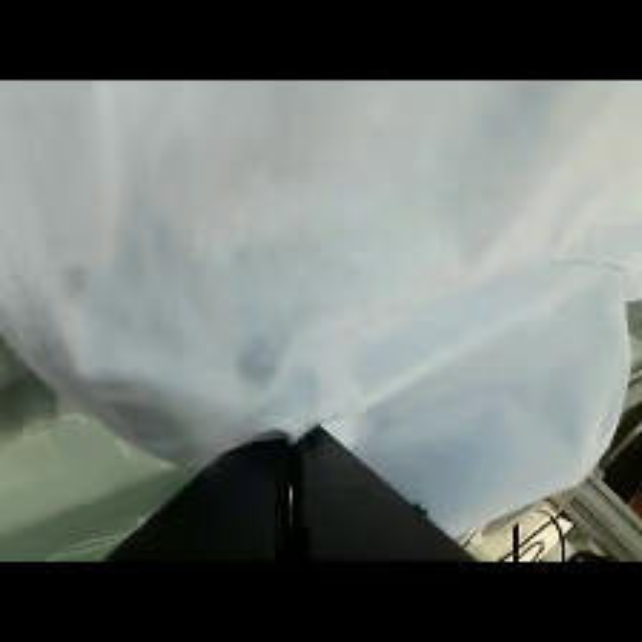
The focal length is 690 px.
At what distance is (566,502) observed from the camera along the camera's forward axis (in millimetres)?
359

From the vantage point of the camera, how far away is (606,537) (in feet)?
1.16
